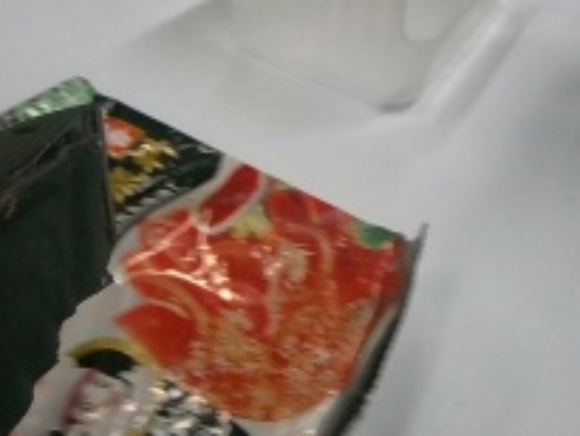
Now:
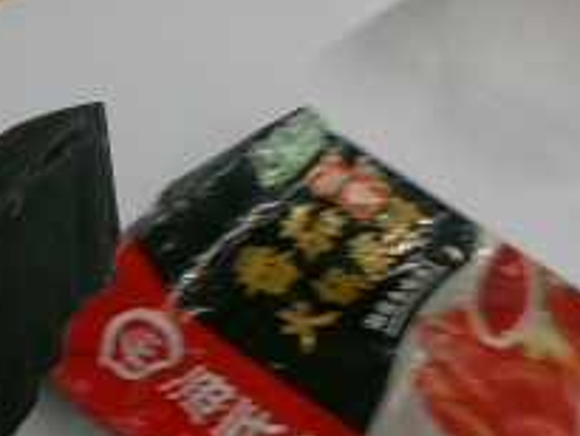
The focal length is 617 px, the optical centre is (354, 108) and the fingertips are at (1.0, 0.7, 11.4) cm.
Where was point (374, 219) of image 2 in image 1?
[128, 156]
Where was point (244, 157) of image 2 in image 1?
[12, 117]
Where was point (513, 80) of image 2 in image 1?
[292, 50]
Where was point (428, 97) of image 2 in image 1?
[219, 73]
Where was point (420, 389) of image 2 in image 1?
[132, 268]
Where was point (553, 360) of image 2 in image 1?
[255, 237]
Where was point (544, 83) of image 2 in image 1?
[315, 47]
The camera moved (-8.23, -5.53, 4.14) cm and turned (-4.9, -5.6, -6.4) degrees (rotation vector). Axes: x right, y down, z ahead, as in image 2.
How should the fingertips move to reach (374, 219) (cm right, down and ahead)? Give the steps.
In image 1: (128, 156)
Lens distortion: small
Without the rotation = (128, 156) rotated by (4.9, 5.6, 6.4) degrees = (194, 81)
Parallax in x = 194 - 374 = -180 px
Pixels from centre = 194 - 354 = -160 px
Depth = (focal length * move right - pixels from centre * move ahead) / parallax = (617 * (-8.23) - (-160) * 4.14) / (-180) = (-5077.91 - (-662.4)) / (-180) = -4415.51 / (-180) = 24.5 cm
Right of the camera = (x - centre x) * depth / focal length = (374 - 354) * 24.5 / 617 = 0.8 cm
Down from the camera = (y - centre y) * depth / focal length = (219 - 108) * 24.5 / 617 = 4.4 cm
From the fingertips = (right, down, depth) - fingertips = (0.8, 4.4, 24.5) - (1.0, 0.7, 11.4) = (-0.2, 3.7, 13.1) cm
Would the fingertips close on that exact spot? no
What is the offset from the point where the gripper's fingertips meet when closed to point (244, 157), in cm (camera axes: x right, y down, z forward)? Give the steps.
In image 1: (12, 117)
Lens distortion: small
Without the rotation = (12, 117) rotated by (4.9, 5.6, 6.4) degrees = (89, 32)
Parallax in x = 89 - 244 = -155 px
Pixels from centre = 89 - 354 = -265 px
Depth = (focal length * move right - pixels from centre * move ahead) / parallax = (617 * (-8.23) - (-265) * 4.14) / (-155) = (-5077.91 - (-1097.1)) / (-155) = -3980.81 / (-155) = 25.7 cm
Right of the camera = (x - centre x) * depth / focal length = (244 - 354) * 25.7 / 617 = -4.6 cm
Down from the camera = (y - centre y) * depth / focal length = (157 - 108) * 25.7 / 617 = 2.0 cm
From the fingertips = (right, down, depth) - fingertips = (-4.6, 2.0, 25.7) - (1.0, 0.7, 11.4) = (-5.6, 1.3, 14.3) cm
Would the fingertips close on that exact spot? no
